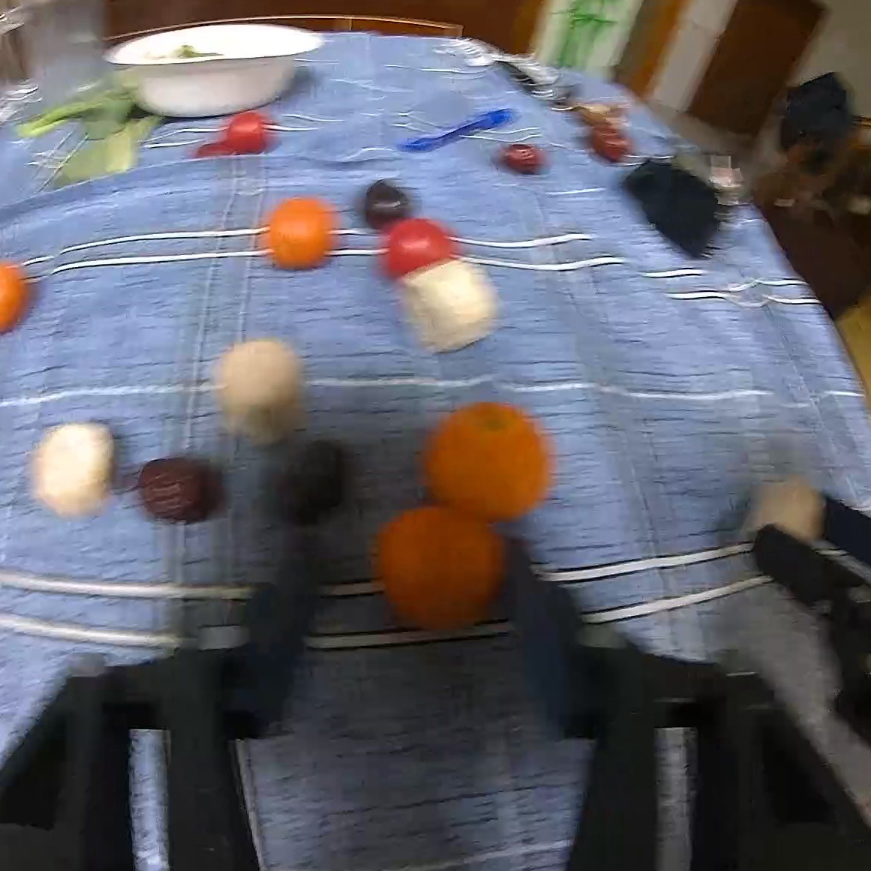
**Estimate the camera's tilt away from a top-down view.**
Around 29 deg

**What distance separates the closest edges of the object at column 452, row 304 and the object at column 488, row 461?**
Around 3.3 cm

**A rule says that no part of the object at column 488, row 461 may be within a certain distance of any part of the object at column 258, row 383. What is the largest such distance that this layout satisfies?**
Around 4.0 cm

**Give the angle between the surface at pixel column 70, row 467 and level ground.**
Around 9 deg

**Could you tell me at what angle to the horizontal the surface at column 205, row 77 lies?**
Around 66 deg

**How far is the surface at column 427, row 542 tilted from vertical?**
Around 76 deg

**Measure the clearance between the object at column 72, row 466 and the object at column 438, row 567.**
Around 8.0 cm

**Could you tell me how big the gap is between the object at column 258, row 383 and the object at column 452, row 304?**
Around 4.5 cm

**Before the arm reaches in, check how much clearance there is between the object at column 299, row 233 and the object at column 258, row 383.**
Around 5.3 cm

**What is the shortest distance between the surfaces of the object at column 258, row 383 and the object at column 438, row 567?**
Around 4.4 cm

